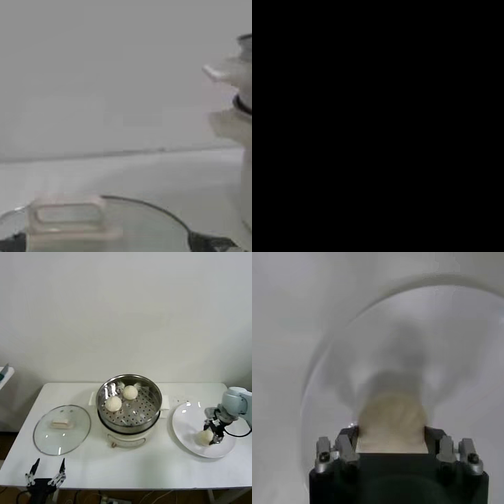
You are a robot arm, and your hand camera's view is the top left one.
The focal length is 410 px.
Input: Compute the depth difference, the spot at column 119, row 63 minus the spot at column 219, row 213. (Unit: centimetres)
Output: 20.9 cm
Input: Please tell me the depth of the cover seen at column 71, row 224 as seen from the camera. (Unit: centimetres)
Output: 45.2 cm
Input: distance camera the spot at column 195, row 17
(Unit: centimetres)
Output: 72.7 cm
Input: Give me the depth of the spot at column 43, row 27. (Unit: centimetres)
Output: 72.9 cm
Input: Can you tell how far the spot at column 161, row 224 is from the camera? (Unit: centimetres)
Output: 50.9 cm
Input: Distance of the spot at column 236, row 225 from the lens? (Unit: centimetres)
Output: 50.3 cm
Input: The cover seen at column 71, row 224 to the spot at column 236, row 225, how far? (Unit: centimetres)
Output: 20.3 cm
